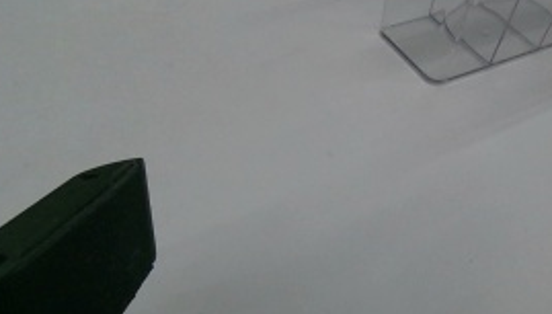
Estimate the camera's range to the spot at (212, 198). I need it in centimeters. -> Roughly 19.8 centimeters from the viewpoint.
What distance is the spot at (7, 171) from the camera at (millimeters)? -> Around 210 millimeters.
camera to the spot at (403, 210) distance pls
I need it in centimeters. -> Approximately 19.1 centimeters.
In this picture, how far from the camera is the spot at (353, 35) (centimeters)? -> It's 27.4 centimeters away.
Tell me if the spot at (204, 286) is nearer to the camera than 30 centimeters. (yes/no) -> Yes
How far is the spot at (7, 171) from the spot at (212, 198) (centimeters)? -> About 9.0 centimeters.
